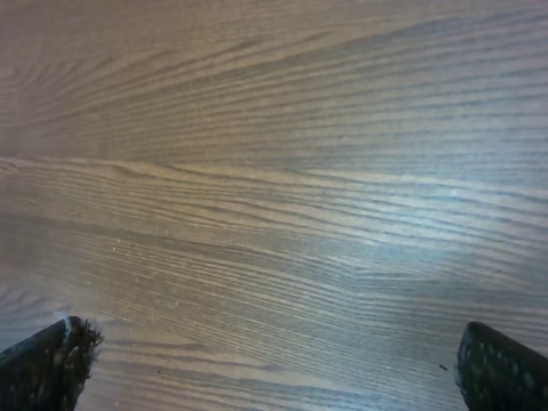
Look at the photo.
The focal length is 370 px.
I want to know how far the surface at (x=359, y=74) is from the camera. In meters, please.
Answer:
0.296 m
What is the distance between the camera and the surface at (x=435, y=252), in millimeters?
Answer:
260 mm
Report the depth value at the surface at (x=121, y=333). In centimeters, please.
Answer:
37.9 cm
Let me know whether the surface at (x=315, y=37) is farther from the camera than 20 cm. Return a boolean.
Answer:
True
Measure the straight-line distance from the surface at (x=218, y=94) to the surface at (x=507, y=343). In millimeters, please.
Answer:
323 mm
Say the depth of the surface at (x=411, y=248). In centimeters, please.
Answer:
26.8 cm
